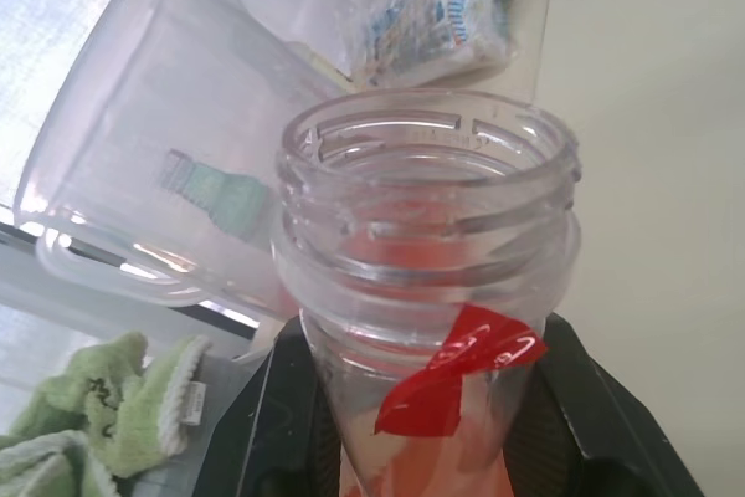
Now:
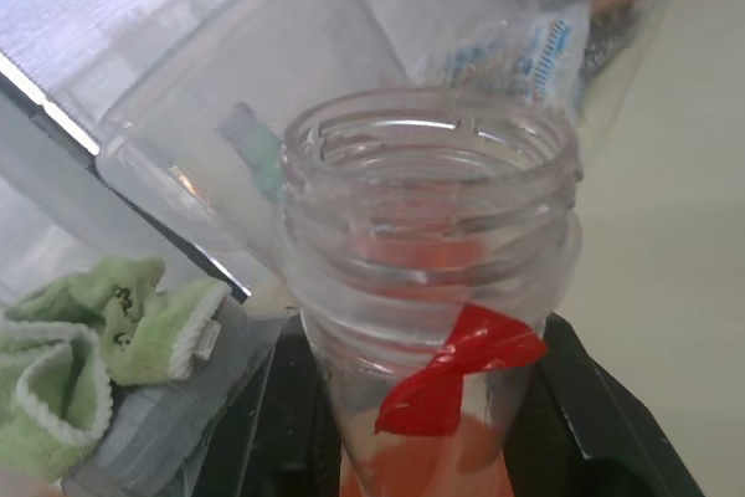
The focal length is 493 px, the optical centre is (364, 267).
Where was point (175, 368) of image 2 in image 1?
[167, 444]
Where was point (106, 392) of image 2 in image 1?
[110, 490]
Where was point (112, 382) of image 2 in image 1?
[114, 477]
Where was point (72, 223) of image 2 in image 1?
[64, 318]
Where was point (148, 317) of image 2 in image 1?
[126, 401]
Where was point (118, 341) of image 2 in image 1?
[107, 433]
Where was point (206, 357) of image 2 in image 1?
[197, 421]
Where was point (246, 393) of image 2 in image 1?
on the gripper
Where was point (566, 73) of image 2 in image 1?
[480, 4]
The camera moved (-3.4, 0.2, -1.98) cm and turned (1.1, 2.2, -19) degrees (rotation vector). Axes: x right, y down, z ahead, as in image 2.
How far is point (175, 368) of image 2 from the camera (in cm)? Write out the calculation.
In image 1: (167, 444)
Lens distortion: small
With the camera's turn undone = (167, 444) rotated by (-1.1, -2.2, 19) degrees = (94, 379)
Disparity in x = 94 − 175 = -81 px
Pixels from centre = 94 − 364 = -270 px
Depth = (focal length × move right − pixels from centre × move ahead) / disparity = (493 × (-3.4) − (-270) × (-1.98)) / (-81) = (-1676.2 − 534.6) / (-81) = -2210.8 / (-81) = 27.3 cm
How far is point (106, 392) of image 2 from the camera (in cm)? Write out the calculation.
In image 1: (110, 490)
Lens distortion: small
With the camera's turn undone = (110, 490) rotated by (-1.1, -2.2, 19) degrees = (21, 405)
Disparity in x = 21 − 106 = -85 px
Pixels from centre = 21 − 364 = -343 px
Depth = (focal length × move right − pixels from centre × move ahead) / disparity = (493 × (-3.4) − (-343) × (-1.98)) / (-85) = (-1676.2 − 679.14) / (-85) = -2355.34 / (-85) = 27.7 cm
